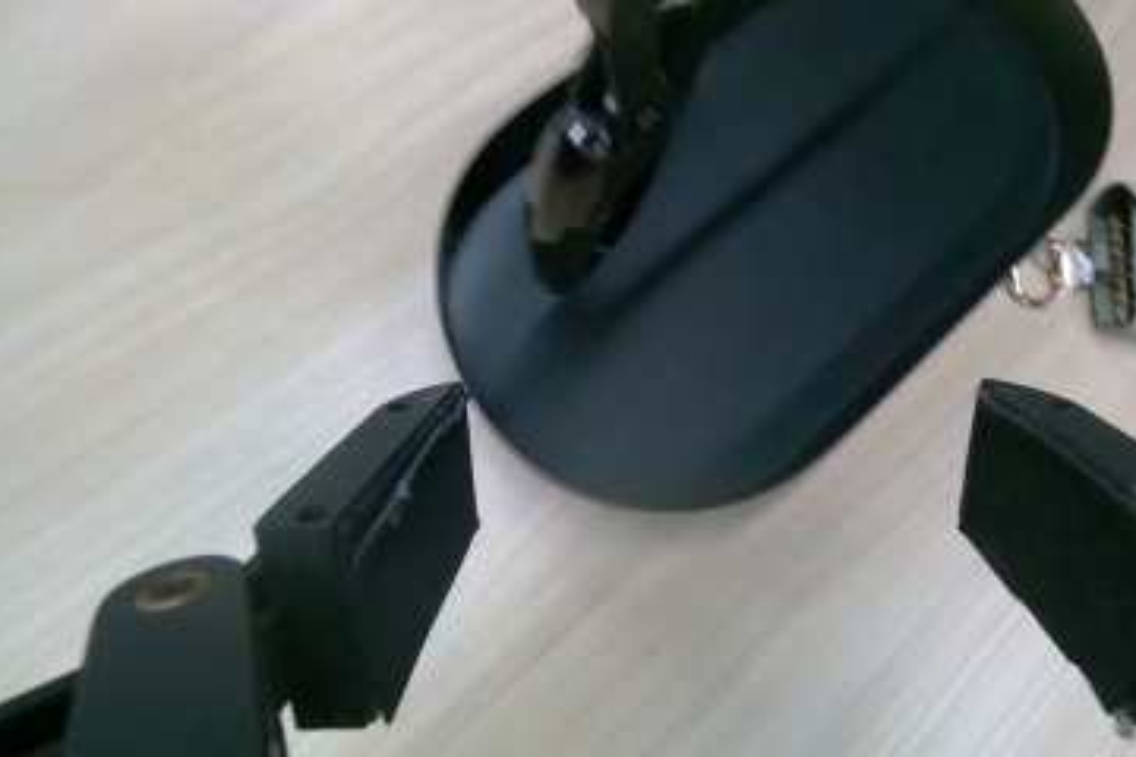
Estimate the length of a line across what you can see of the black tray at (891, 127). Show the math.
True span ~ 15.8 cm
Edges: (716, 48), (860, 415)
Apparent span = sqrt((860 - 716)**2 + (415 - 48)**2) = 394 px
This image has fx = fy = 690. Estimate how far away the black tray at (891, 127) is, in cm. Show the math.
Depth = focal length * true span / apparent span = 690 * 15.8 / 394 = 27.7 cm
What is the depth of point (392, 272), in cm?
23.7
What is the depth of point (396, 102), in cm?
24.9
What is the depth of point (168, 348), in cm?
21.9
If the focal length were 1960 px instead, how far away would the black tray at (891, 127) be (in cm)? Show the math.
Depth = focal length * true span / apparent span = 1960 * 15.8 / 394 = 78.6 cm
